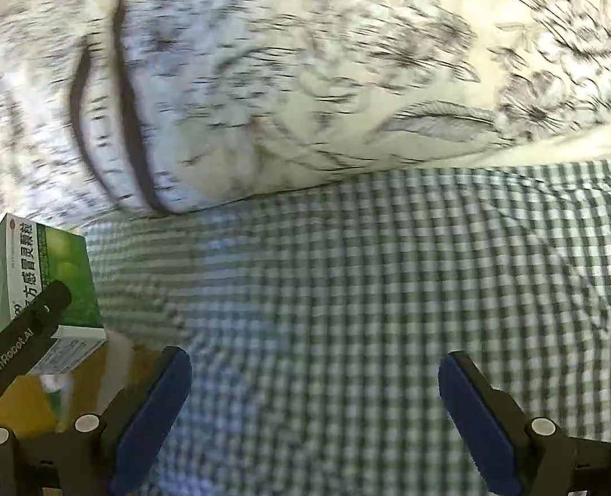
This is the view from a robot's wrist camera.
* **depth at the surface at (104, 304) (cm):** 47.6
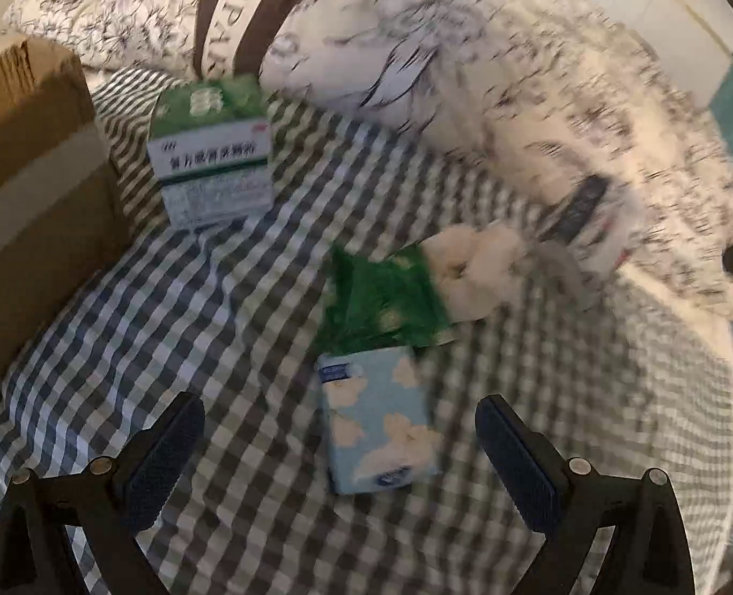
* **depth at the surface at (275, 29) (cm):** 23.9
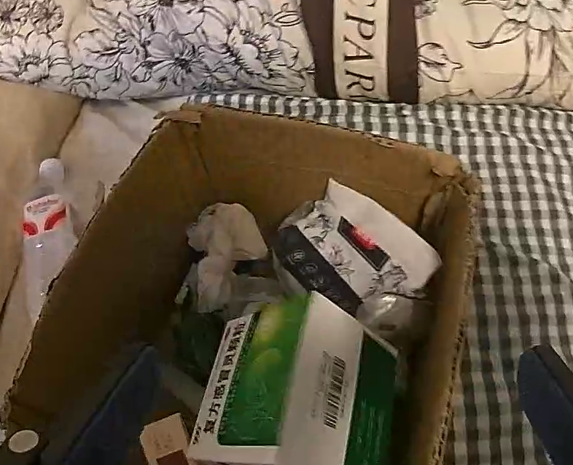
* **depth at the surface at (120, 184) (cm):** 28.1
